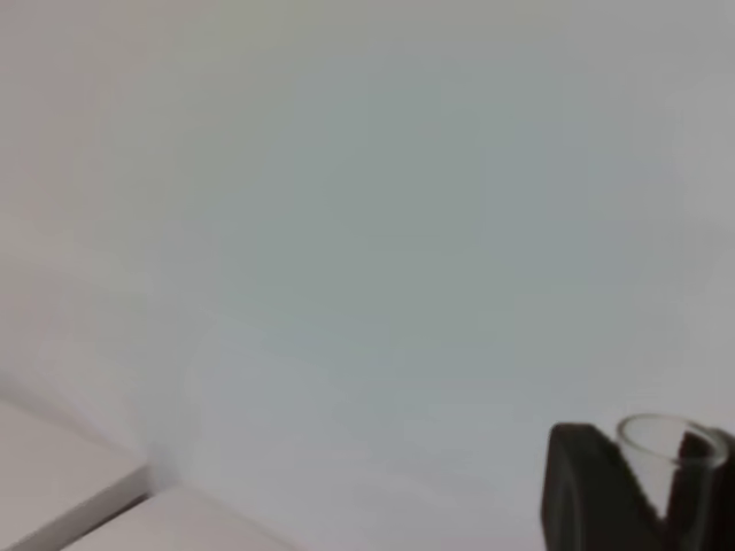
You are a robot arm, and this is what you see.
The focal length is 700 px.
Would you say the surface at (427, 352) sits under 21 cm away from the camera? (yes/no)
No.
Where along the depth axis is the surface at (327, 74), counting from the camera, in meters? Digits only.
0.427
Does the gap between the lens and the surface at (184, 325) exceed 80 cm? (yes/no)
No.
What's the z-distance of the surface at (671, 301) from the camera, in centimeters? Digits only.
35.8
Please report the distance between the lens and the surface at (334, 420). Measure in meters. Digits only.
0.522
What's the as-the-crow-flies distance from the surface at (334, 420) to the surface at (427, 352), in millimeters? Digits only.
107
